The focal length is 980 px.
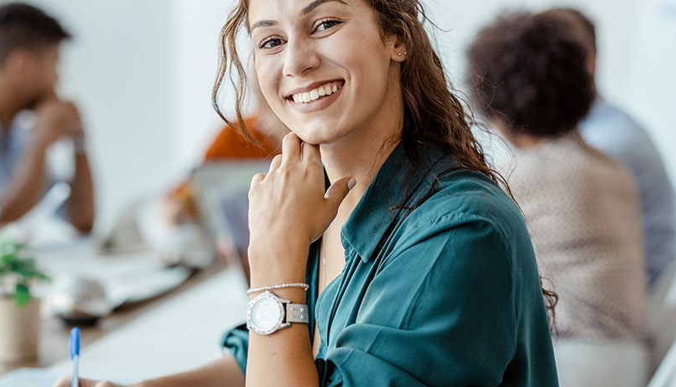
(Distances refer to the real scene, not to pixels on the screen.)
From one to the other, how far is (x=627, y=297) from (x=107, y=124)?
12.7 feet

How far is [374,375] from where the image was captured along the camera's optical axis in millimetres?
1000

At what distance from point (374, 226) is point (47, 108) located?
107 inches

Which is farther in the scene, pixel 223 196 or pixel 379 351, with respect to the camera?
pixel 223 196

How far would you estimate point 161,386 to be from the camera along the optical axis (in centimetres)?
139

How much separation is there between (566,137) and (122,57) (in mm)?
3619

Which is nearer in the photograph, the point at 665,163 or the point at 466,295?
the point at 466,295

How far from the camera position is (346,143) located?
1.31 metres

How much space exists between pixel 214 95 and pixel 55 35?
8.14ft

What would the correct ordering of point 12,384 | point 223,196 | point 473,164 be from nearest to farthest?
point 473,164
point 12,384
point 223,196

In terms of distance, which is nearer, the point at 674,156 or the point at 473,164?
the point at 473,164

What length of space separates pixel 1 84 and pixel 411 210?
2.91 m

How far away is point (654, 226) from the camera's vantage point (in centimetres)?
303

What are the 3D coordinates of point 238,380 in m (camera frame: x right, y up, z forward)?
(-0.15, -0.28, 1.47)

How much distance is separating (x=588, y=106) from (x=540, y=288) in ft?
4.84

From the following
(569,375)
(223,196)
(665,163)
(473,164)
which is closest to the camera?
(473,164)

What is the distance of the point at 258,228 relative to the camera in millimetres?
1173

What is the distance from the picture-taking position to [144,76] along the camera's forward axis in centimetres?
557

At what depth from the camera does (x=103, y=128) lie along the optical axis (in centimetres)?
561

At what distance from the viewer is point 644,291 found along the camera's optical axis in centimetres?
246

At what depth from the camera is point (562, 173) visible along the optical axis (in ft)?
7.72

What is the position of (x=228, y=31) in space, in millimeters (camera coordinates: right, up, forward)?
(-156, 229, 1392)

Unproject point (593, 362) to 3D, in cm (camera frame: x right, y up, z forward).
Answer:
(57, -38, 224)
